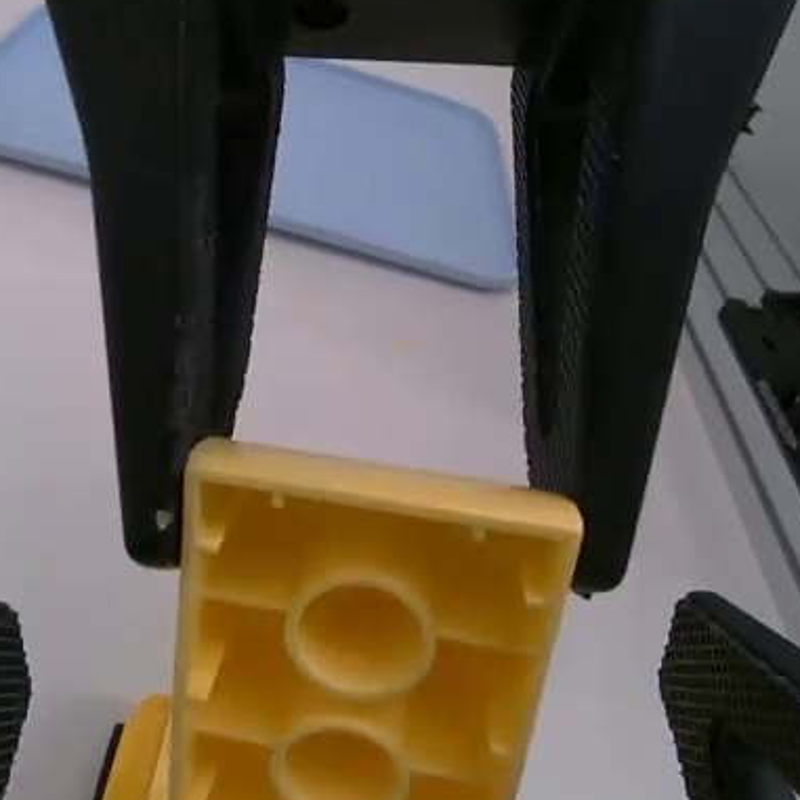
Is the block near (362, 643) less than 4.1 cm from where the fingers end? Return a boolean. True
